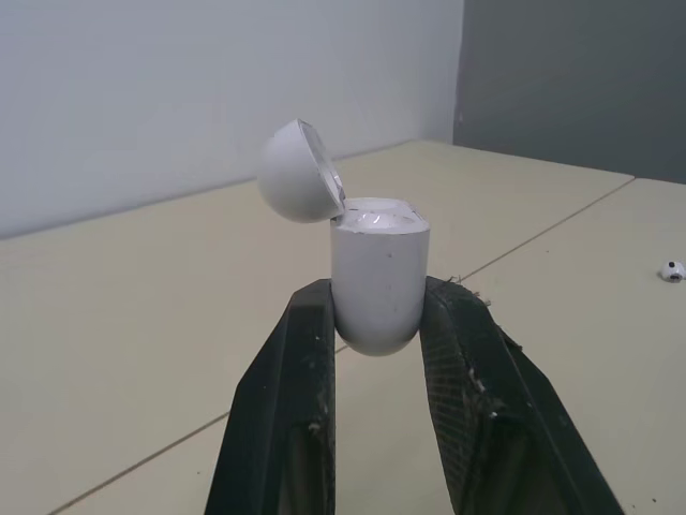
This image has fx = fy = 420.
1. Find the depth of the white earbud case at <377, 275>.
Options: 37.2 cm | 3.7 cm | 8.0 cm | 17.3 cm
8.0 cm
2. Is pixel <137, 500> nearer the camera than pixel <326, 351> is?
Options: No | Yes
No
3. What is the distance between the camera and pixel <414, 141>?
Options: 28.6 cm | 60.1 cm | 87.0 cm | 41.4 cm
87.0 cm
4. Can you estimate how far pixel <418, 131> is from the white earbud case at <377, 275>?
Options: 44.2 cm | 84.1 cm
84.1 cm
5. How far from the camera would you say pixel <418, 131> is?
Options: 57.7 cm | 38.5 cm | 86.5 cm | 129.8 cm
86.5 cm
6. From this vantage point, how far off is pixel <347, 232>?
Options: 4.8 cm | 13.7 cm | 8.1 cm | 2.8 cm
8.1 cm
